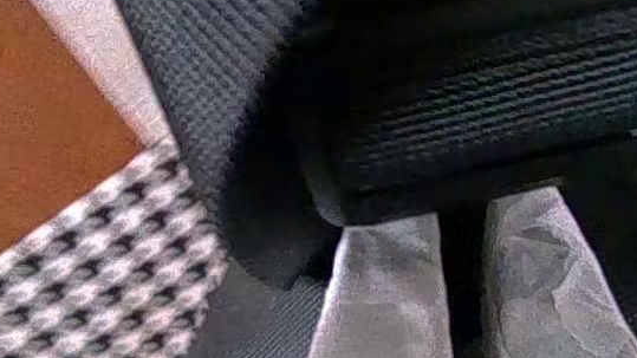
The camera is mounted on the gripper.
Point (45, 65) has a depth from the camera of 0.41 meters.
As the crow flies, point (175, 313) to point (52, 254) is 0.08 meters.
The depth of point (175, 313) is 0.46 meters.
The direct distance between point (45, 65) and point (163, 266) works out to 0.13 meters.
